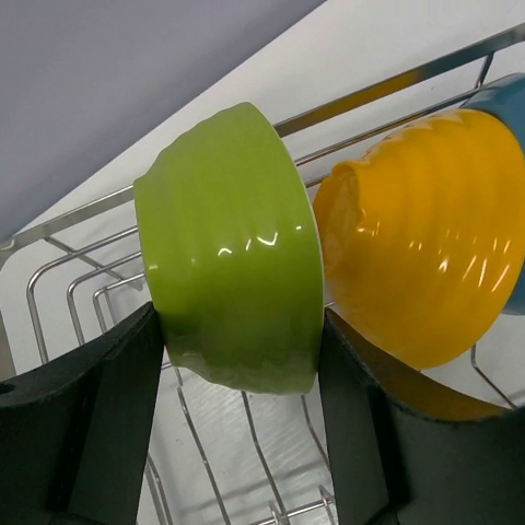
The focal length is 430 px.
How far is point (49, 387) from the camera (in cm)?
7.7
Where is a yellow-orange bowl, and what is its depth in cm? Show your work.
Location: (426, 219)
Edge pixels: (381, 141), (486, 331)
Span in the image = √((486 - 381)² + (331 - 141)²) = 217 px
Real span ≈ 9.0 cm
Depth = focal length × real span / span in the image = 430 × 9.0 / 217 = 17.8 cm
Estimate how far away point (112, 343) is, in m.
0.104
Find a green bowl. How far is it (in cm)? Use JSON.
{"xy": [229, 229], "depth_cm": 12.3}
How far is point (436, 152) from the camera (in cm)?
16.8
